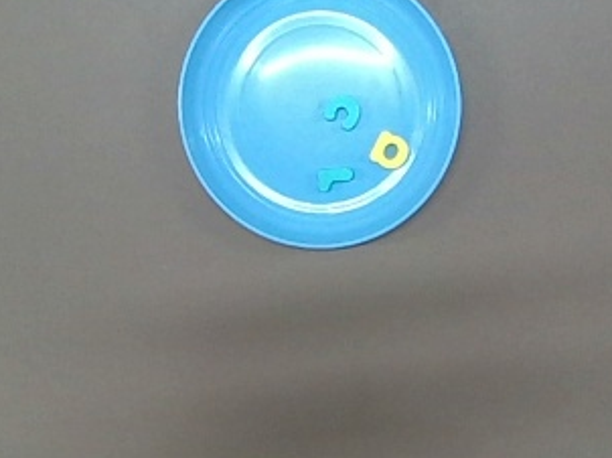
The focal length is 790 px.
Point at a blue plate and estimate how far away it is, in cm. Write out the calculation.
Pixel: (266, 112)
Endpoints: (177, 105), (463, 105)
Size in the image = 463 - 177 = 286 px
True size ≈ 19.9 cm
Distance from the camera = focal length · true size / size in the image = 790 · 19.9 / 286 = 55.0 cm
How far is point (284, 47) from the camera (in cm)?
55.8
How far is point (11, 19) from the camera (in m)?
0.56
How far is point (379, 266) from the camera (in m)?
0.59
